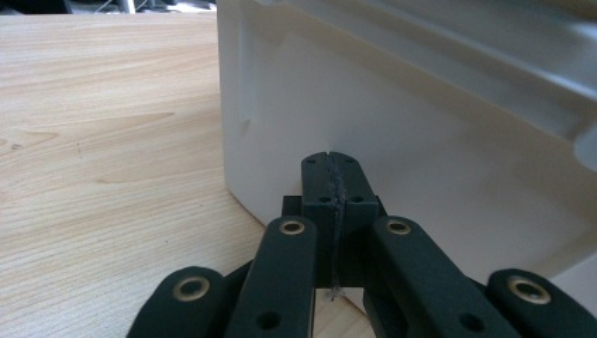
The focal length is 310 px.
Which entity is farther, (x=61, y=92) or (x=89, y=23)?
(x=89, y=23)

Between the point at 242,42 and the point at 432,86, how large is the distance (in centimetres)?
7.3

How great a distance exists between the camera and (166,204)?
173 millimetres

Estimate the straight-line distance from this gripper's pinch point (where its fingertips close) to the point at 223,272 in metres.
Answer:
0.07

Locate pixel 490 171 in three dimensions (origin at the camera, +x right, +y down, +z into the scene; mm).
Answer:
(46, 0, 72)

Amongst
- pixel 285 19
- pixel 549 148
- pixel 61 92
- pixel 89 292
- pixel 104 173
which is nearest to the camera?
pixel 549 148

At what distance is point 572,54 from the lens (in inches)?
2.32

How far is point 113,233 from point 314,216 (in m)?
0.13

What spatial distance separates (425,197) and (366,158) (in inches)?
0.82

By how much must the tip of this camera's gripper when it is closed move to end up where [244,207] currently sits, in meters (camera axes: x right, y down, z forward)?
(-0.042, 0.015, 0.068)

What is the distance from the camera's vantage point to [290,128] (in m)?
0.12

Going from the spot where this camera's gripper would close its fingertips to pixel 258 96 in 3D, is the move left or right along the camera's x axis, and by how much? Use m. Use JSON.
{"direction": "left", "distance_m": 0.026}

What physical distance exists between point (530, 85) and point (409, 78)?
0.084 feet

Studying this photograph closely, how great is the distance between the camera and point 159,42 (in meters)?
0.31

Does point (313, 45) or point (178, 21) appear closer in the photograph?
point (313, 45)

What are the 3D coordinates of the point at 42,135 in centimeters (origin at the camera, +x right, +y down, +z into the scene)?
(-16.5, -2.2, 19.6)

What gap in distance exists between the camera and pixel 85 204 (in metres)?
0.17

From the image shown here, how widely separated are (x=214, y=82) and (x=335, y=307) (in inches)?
8.34

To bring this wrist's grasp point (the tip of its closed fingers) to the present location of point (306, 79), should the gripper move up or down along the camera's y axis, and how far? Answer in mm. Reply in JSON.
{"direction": "up", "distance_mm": 36}

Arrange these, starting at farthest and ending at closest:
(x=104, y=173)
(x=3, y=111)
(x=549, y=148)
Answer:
(x=3, y=111) → (x=104, y=173) → (x=549, y=148)

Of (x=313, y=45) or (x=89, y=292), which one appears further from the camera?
(x=89, y=292)

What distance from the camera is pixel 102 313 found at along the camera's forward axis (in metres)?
0.13

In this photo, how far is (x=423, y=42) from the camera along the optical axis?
0.248 feet

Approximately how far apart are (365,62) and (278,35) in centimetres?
3.3

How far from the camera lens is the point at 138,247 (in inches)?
6.02

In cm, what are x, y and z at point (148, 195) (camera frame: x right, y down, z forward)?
(-8.7, 1.5, 17.6)

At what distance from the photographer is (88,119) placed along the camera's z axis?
21.3 cm
